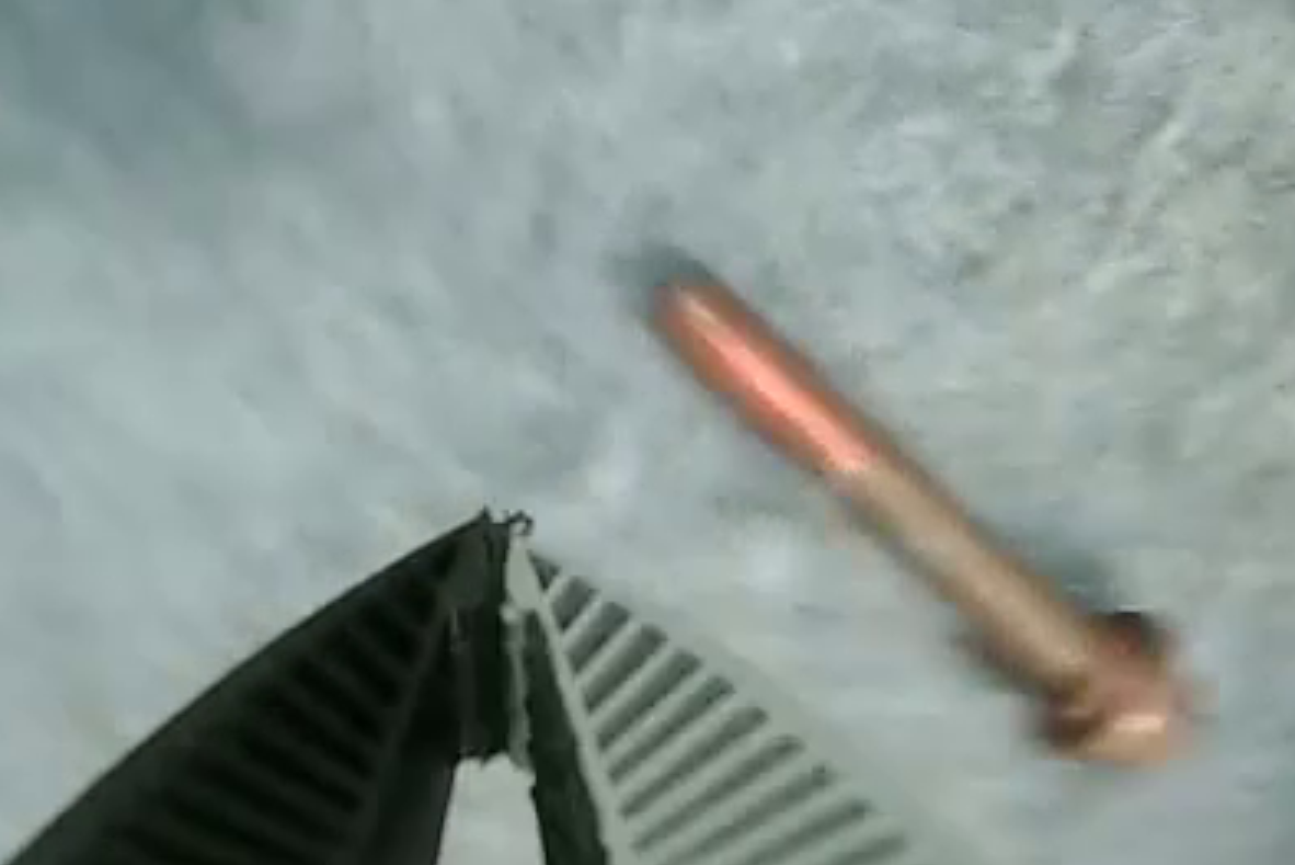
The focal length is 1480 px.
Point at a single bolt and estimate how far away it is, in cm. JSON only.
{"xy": [898, 524], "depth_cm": 17.3}
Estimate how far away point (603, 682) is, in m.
0.109
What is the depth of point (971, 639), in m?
0.180
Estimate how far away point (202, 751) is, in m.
0.100
